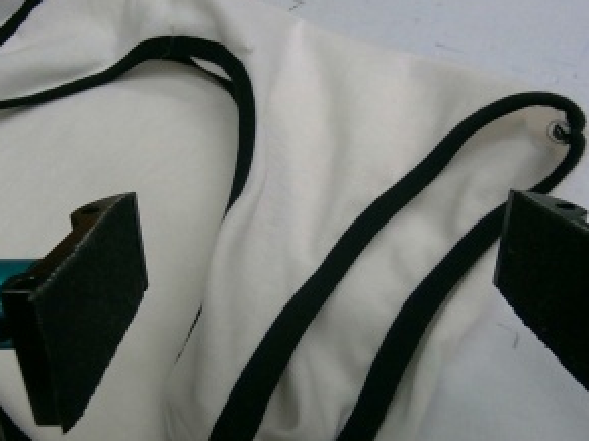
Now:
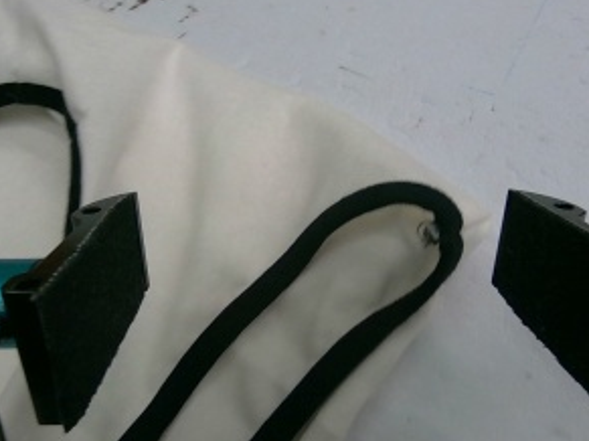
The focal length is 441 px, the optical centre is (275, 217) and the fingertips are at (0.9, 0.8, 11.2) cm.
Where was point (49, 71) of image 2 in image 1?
[205, 26]
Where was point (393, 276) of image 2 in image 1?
[525, 170]
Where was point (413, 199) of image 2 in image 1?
[545, 101]
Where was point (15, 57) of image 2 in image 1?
[170, 15]
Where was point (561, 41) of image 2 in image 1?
out of view
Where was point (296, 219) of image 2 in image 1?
[428, 138]
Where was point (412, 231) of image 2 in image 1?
[542, 131]
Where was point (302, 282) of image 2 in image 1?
[443, 179]
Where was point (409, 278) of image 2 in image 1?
[538, 171]
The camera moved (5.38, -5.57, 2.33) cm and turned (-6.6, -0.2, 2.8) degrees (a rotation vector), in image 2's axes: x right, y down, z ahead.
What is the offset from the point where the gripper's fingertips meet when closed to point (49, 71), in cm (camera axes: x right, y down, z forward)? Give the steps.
In image 1: (205, 26)
Lens distortion: small
With the camera's turn undone = (205, 26) rotated by (6.6, 0.2, -2.8) degrees = (191, -34)
Disparity in x = 191 - 49 = 142 px
Pixels from centre = 191 - 275 = -84 px
Depth = (focal length * move right - pixels from centre * move ahead) / disparity = (441 * 5.38 - (-84) * 2.33) / 142 = (2372.58 - (-195.72)) / 142 = 2568.3 / 142 = 18.1 cm
Right of the camera = (x - centre x) * depth / focal length = (49 - 275) * 18.1 / 441 = -9.3 cm
Down from the camera = (y - centre y) * depth / focal length = (71 - 217) * 18.1 / 441 = -6.0 cm
From the fingertips = (right, down, depth) - fingertips = (-9.3, -6.0, 18.1) - (0.9, 0.8, 11.2) = (-10.2, -6.8, 6.9) cm
Between the fingers? no
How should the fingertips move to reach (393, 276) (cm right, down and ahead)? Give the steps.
In image 1: (525, 170)
Lens distortion: small
With the camera's turn undone = (525, 170) rotated by (6.6, 0.2, -2.8) degrees = (528, 105)
Disparity in y = 105 - 276 = -171 px
Pixels from centre = 105 - 217 = -112 px
Depth = (focal length * move down - pixels from centre * move ahead) / disparity = (441 * (-5.57) - (-112) * 2.33) / (-171) = (-2456.37 - (-260.96)) / (-171) = -2195.41 / (-171) = 12.8 cm
Right of the camera = (x - centre x) * depth / focal length = (393 - 275) * 12.8 / 441 = 3.4 cm
Down from the camera = (y - centre y) * depth / focal length = (276 - 217) * 12.8 / 441 = 1.7 cm
From the fingertips = (right, down, depth) - fingertips = (3.4, 1.7, 12.8) - (0.9, 0.8, 11.2) = (2.5, 0.9, 1.6) cm
Between the fingers? maybe
